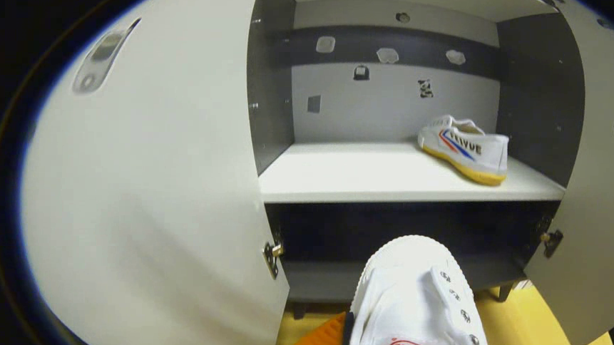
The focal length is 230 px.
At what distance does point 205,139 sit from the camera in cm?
17.3

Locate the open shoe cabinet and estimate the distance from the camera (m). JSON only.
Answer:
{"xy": [401, 177], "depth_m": 0.270}

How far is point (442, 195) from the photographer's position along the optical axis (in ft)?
0.76

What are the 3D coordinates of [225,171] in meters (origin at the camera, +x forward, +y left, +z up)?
(0.203, 0.076, 0.003)

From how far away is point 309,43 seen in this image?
43.9cm

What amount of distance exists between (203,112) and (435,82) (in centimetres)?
46.4

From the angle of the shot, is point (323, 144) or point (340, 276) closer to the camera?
point (340, 276)

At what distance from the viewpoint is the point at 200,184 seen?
0.17 metres

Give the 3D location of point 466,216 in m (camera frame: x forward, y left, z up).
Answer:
(0.442, -0.382, -0.110)

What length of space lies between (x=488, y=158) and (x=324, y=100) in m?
0.36

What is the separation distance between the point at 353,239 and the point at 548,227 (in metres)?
0.38

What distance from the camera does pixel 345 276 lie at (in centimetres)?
33.6

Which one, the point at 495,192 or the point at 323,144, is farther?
the point at 323,144

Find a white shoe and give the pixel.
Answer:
[416,319]

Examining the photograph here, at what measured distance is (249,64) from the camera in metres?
0.26

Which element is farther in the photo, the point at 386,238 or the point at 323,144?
the point at 323,144

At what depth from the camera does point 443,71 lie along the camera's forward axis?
0.40m

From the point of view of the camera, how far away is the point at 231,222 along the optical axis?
0.681 feet

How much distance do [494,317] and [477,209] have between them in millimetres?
315
